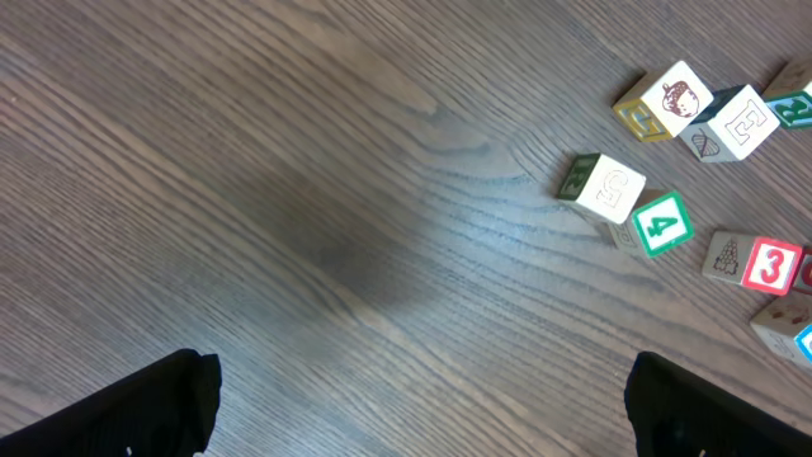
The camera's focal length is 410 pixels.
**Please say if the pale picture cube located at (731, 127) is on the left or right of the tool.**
Right.

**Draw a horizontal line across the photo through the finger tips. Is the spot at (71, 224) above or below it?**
Above.

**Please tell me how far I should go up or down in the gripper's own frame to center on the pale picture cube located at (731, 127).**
2.4 centimetres up.

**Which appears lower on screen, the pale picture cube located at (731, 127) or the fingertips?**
The fingertips.

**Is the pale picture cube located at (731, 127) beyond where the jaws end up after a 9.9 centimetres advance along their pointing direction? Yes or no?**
Yes.

